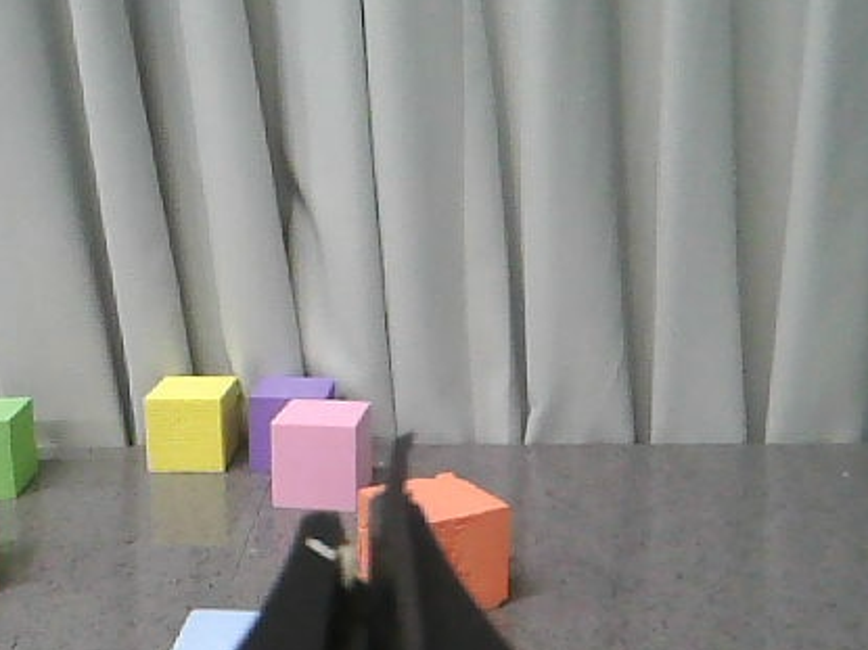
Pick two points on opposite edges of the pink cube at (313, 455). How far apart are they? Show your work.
Physical size ≈ 6.8 cm
Edges: (272, 455), (371, 455)
Apparent size = 371 - 272 = 99 px
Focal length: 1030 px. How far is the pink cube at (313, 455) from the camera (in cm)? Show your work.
Distance from the camera = focal length · physical size / apparent size = 1030 · 6.8 / 99 = 70.7 cm
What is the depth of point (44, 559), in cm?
64.5
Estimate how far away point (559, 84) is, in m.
0.75
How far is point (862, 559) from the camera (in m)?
0.62
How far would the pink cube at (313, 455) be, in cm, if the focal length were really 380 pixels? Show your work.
Distance from the camera = focal length · physical size / apparent size = 380 · 6.8 / 99 = 26.1 cm
